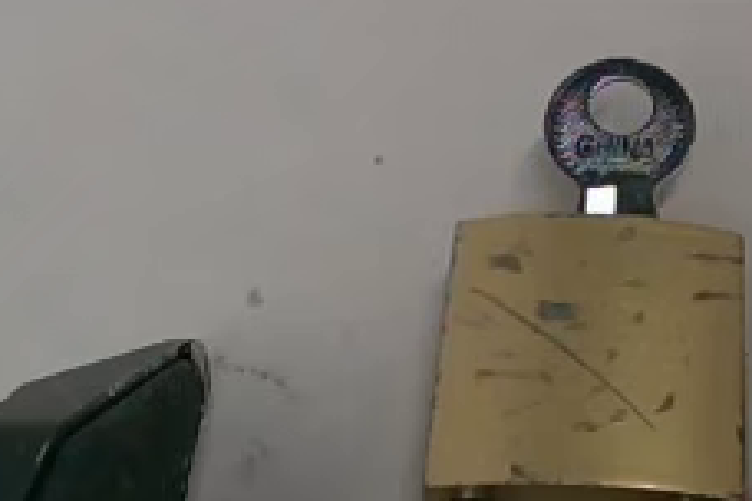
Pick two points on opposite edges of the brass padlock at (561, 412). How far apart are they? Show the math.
Real span ≈ 2.2 cm
Edge pixels: (433, 412), (743, 412)
Span in the image = 743 - 433 = 310 px
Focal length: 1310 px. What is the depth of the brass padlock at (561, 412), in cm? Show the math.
Distance from the camera = focal length × real span / span in the image = 1310 × 2.2 / 310 = 9.3 cm
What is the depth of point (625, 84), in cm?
11.1
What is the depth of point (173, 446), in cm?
8.9
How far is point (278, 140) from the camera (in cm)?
11.4
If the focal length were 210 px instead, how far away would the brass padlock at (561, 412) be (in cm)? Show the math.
Distance from the camera = focal length × real span / span in the image = 210 × 2.2 / 310 = 1.5 cm
